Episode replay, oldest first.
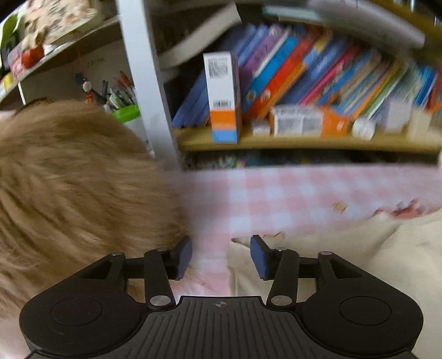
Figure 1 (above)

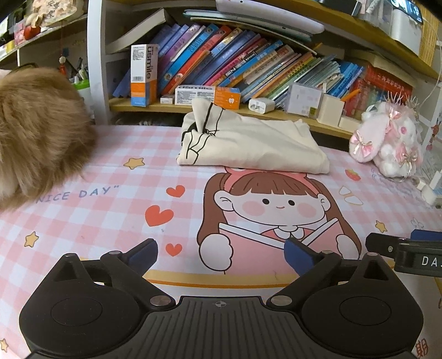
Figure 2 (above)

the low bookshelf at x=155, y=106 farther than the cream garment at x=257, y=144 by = 11.8 cm
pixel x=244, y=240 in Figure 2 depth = 21.4 cm
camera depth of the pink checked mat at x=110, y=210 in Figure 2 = 22.5 cm
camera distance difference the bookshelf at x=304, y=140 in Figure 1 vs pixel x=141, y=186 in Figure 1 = 15.4 cm
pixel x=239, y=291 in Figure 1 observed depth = 16.2 cm
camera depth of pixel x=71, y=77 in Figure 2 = 49.1 cm
